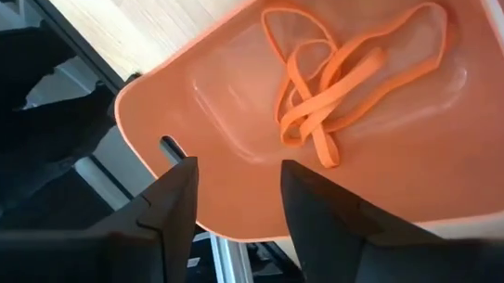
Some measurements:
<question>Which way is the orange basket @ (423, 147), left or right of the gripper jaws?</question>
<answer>right</answer>
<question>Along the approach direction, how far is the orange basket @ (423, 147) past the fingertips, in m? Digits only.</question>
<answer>0.023</answer>
